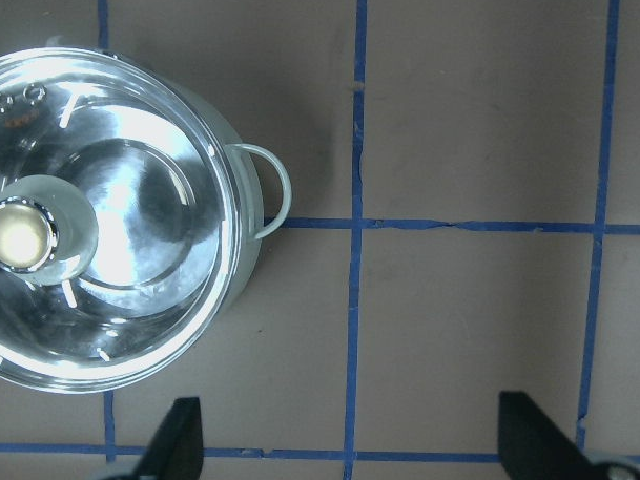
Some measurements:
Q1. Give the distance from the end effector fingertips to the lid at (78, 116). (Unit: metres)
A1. 0.347 metres.

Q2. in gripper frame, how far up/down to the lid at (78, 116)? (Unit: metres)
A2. Up: 0.128 metres.

